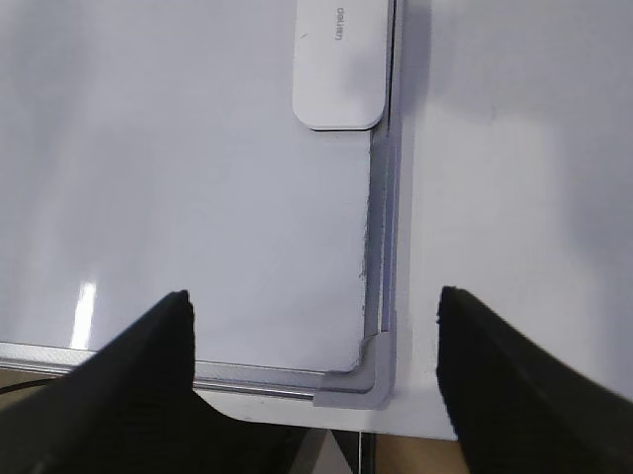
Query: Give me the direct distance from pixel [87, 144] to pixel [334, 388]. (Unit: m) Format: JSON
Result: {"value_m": 0.253}
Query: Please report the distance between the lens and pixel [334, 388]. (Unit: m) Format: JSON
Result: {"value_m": 0.303}
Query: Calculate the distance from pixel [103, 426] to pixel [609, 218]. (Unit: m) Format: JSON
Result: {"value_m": 0.327}
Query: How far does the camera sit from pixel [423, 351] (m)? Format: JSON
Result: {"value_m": 0.315}
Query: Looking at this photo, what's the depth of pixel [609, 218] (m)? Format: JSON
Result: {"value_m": 0.314}
